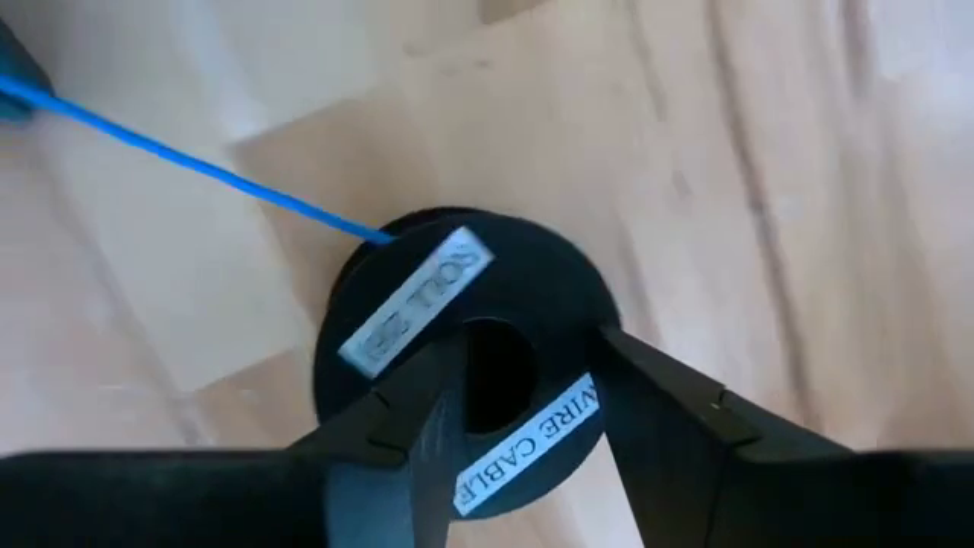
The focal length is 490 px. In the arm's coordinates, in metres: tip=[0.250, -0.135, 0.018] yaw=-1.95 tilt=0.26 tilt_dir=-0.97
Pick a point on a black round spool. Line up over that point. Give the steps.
Black round spool: at (528, 311)
Going straight down, the gripper lands at: (532, 352)
Offset right in the picture: about -0.003 m
Offset up in the picture: about 0.011 m
Picture right, in the arm's axes = (cos(yaw), sin(yaw)) = (cos(-1.95), sin(-1.95)) = (-0.370, -0.929)
Picture up, in the arm's axes = (-sin(yaw), cos(yaw)) = (0.929, -0.370)
Move = offset right * picture right + offset up * picture up = -0.003 * (-0.370, -0.929) + 0.011 * (0.929, -0.370) = (0.011, -0.001) m
Goal = tip + move = (0.250, -0.135) + (0.011, -0.001) = (0.261, -0.136) m
Distance to move = sqrt(0.011^2 + (-0.001)^2) = 0.011 m
Already lined up (within 0.02 m)? 0.011 < 0.02, so yes
